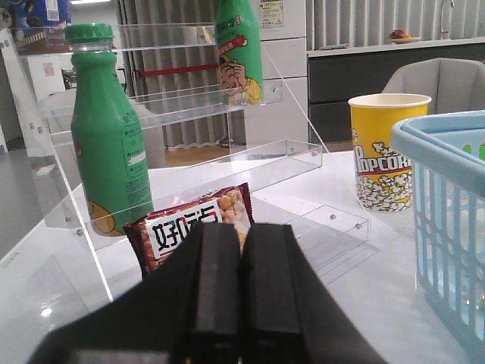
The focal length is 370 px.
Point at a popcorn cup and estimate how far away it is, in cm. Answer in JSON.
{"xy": [383, 170], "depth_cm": 57.8}
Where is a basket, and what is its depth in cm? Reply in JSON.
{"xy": [443, 145], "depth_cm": 29.5}
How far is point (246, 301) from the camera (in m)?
0.079
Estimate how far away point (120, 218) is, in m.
0.371
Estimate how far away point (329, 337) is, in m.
0.068
